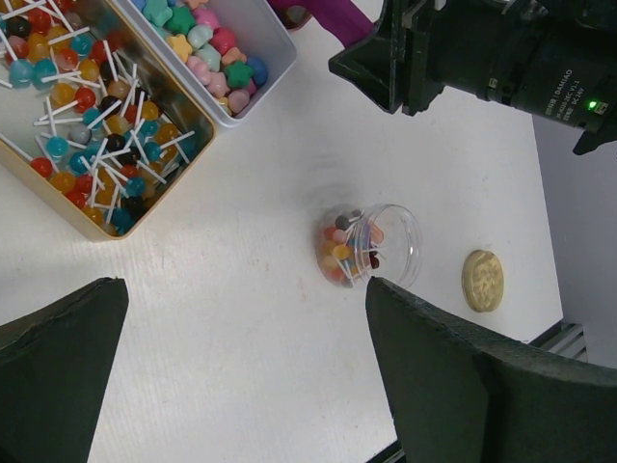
(1) Looking at this photo, what's the depth of the purple scoop? Answer in a sentence.
Solution: The purple scoop sits about 33.7 cm away.
(2) Which side of the fingers is the purple scoop on, and how far over? Tell me briefly.
Solution: Estimate: 8.4 cm to the right.
